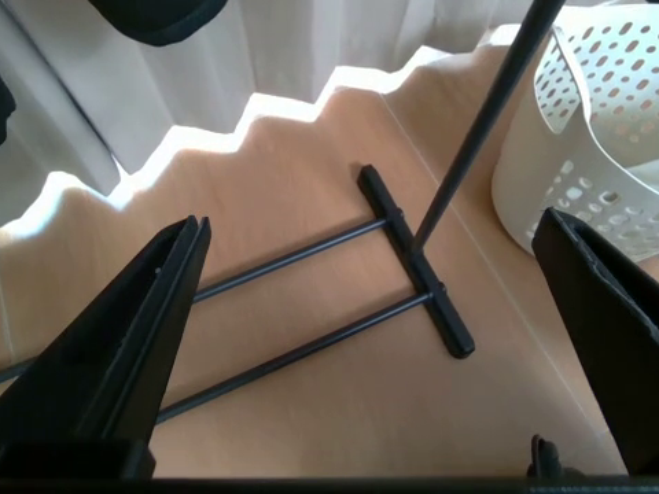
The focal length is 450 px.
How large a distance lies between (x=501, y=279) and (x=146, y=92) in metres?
0.717

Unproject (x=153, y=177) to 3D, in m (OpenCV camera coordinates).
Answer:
(-0.354, -0.139, 0.907)

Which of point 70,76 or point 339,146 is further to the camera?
point 339,146

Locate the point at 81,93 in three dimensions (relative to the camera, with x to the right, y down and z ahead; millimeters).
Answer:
(-354, -219, 645)

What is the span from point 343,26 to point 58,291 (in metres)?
0.733

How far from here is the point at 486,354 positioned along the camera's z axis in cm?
78.2

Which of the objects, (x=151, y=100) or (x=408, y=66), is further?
(x=408, y=66)

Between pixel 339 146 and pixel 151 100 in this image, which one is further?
pixel 339 146

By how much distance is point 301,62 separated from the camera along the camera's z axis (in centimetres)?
85.4

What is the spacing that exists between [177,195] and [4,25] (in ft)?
1.336

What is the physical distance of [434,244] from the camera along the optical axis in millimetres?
868

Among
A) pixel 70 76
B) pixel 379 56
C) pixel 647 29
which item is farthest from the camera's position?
pixel 379 56

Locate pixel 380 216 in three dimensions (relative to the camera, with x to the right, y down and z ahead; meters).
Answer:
(0.099, -0.060, 0.876)

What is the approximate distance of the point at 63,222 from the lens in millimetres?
860

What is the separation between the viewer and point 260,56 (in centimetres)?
84.7

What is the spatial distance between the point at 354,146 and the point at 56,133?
543 millimetres

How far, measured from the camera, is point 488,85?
104.2 centimetres

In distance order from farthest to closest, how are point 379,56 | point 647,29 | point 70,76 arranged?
point 379,56 → point 647,29 → point 70,76

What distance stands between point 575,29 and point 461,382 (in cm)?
61.2

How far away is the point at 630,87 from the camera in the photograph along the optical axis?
2.743 ft

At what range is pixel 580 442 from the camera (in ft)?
2.380

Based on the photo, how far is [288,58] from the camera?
84.7 centimetres

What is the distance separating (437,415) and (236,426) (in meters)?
0.329
